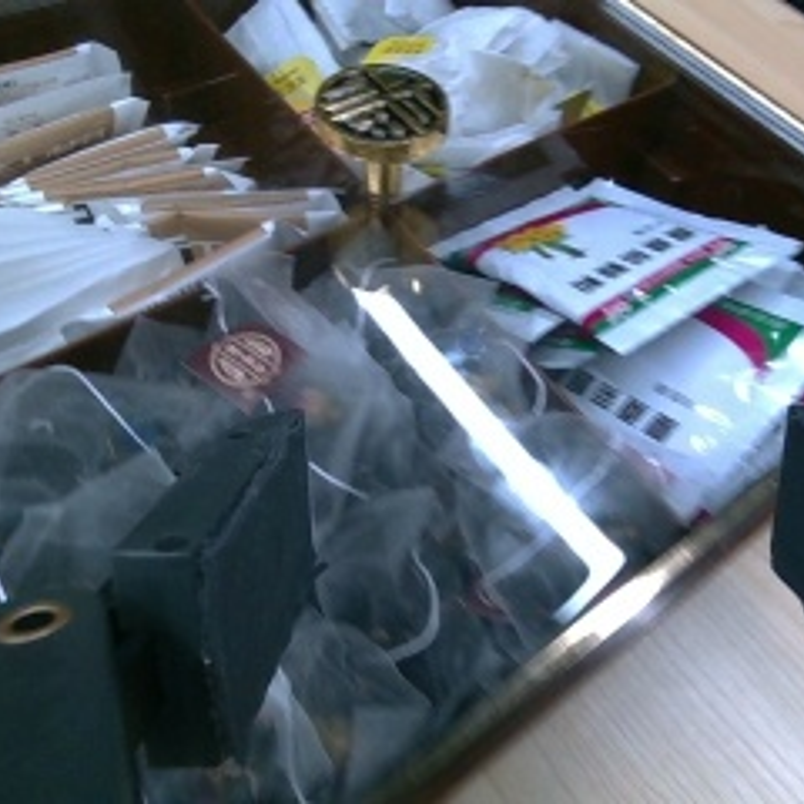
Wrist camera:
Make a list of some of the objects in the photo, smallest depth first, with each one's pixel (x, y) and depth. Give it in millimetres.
- clear tea bag packet: [366, 715], 126 mm
- clear tea bag packet: [376, 577], 147 mm
- clear tea bag packet: [534, 571], 153 mm
- clear tea bag packet: [172, 413], 161 mm
- clear tea bag packet: [269, 346], 165 mm
- clear tea bag packet: [450, 309], 179 mm
- clear tea bag packet: [624, 266], 198 mm
- clear tea bag packet: [279, 38], 252 mm

